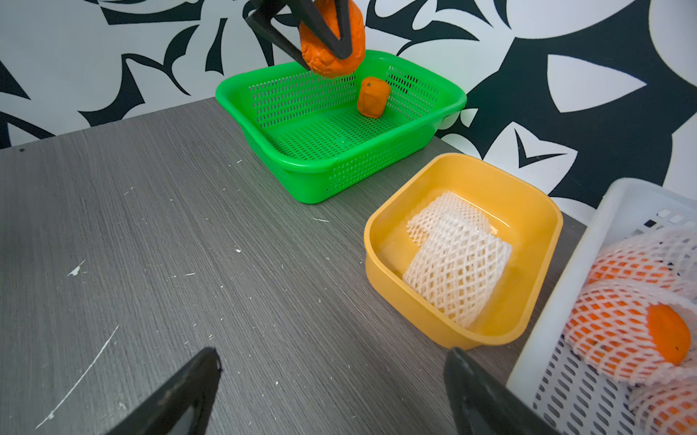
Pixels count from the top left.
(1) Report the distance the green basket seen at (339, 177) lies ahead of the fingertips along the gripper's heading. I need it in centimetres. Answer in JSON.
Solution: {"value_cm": 25.8}
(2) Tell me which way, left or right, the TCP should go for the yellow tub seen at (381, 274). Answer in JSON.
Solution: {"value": "right"}
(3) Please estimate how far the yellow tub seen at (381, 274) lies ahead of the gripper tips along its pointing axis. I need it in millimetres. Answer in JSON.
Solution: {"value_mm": 127}
